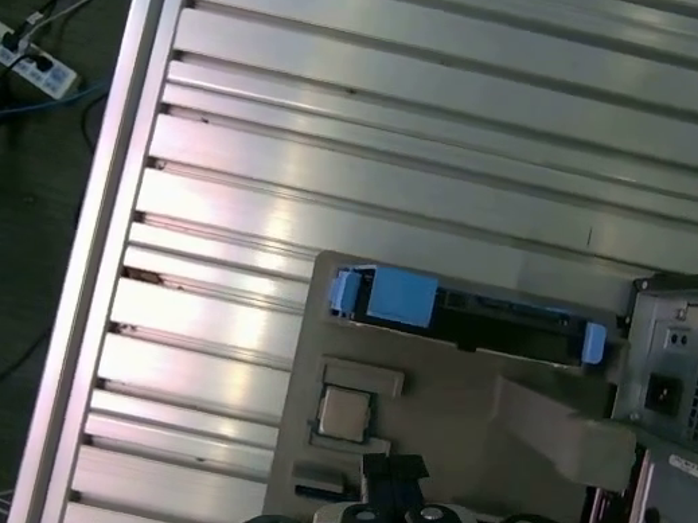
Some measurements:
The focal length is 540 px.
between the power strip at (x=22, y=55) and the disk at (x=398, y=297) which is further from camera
power strip
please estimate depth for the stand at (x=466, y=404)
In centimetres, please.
36.7
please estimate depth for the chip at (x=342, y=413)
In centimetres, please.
35.6
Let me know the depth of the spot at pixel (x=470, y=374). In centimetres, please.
36.8
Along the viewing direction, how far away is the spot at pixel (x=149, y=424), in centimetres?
37.2
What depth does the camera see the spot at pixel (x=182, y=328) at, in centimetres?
37.5
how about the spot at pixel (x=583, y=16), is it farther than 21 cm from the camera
Yes
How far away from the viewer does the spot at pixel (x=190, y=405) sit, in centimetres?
37.4
